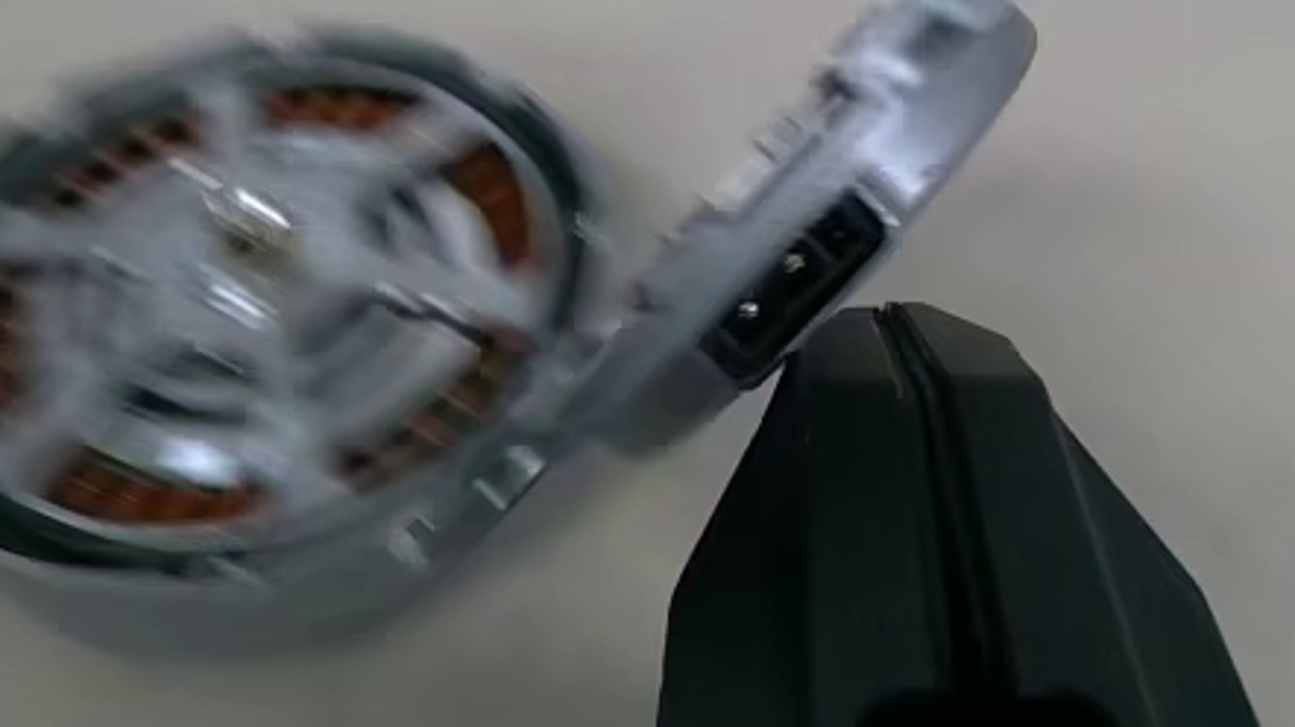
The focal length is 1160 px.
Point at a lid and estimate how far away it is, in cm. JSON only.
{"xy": [777, 247], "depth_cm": 9.1}
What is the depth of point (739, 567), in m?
0.070
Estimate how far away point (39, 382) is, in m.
0.142
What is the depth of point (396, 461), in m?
0.139
